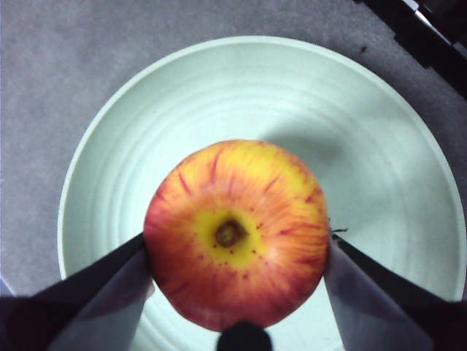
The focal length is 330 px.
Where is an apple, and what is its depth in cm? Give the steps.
Pixel: (236, 234)
Opposite edges: (145, 242), (327, 227)
Apparent span = sqrt((327 - 145)^2 + (242 - 227)^2) = 183 px
True span: about 6.3 cm
Distance from the camera = focal length * true span / apparent span = 330 * 6.3 / 183 = 11.4 cm
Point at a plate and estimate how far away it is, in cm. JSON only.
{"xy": [289, 93], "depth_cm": 17.6}
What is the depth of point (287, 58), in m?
0.164
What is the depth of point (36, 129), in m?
0.212
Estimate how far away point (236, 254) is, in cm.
10.9
